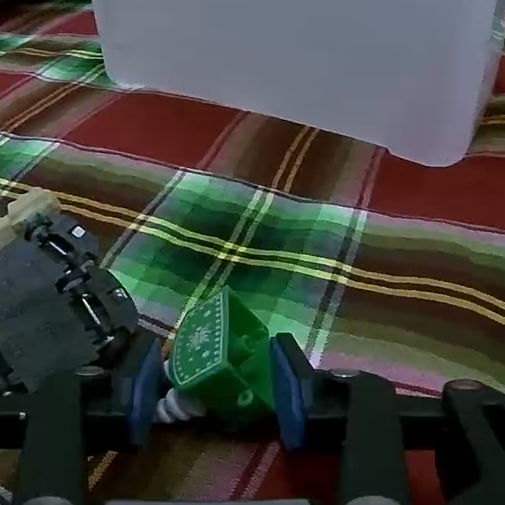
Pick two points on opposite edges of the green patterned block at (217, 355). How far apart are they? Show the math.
True size ≈ 3.3 cm
Edges: (213, 293), (223, 420)
Size in the image = √((223 − 213)² + (420 − 293)²) = 127 px
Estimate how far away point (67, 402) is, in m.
0.09
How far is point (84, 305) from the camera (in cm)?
17.1
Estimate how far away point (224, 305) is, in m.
0.14
